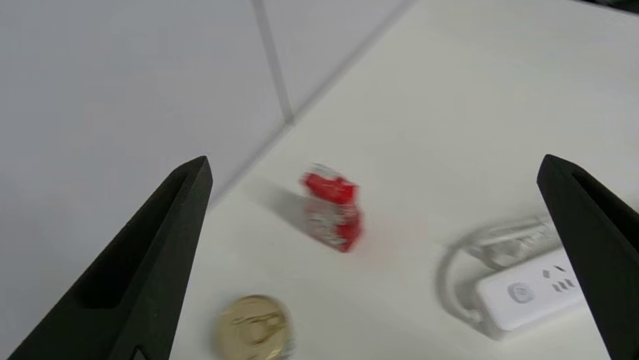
Does the camera see pixel 444,48 at a greater distance than pixel 384,315? Reply YES or NO. -> YES.
How far into the scene is pixel 435,90, counting from the camera? No need to be exact. Write numbers in words. -> Fifty-five centimetres.
Would you say pixel 213,40 lies more than 30 centimetres from where the camera is? Reply YES or NO. -> YES.
